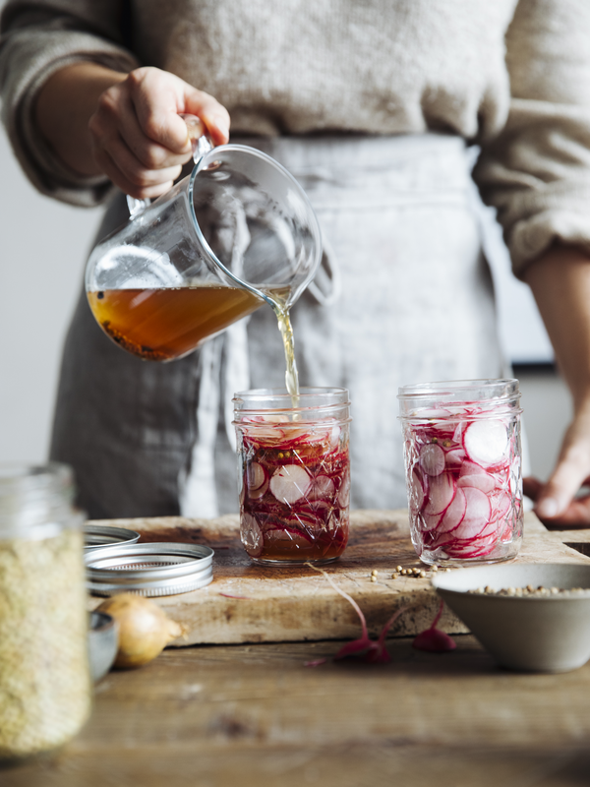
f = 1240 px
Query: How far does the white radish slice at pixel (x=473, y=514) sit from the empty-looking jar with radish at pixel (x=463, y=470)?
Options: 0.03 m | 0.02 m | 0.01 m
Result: 0.03 m
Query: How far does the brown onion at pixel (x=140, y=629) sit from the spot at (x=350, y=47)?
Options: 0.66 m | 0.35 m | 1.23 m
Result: 0.66 m
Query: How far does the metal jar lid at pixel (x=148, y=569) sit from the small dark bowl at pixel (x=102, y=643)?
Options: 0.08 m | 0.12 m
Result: 0.12 m
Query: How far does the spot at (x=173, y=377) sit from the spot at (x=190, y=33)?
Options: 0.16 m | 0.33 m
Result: 0.33 m
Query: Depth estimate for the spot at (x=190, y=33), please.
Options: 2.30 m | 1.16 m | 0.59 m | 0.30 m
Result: 1.16 m
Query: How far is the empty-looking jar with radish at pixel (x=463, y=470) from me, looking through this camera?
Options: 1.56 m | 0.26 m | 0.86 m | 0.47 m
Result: 0.86 m
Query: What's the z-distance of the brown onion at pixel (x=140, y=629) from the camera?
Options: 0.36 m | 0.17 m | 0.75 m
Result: 0.75 m
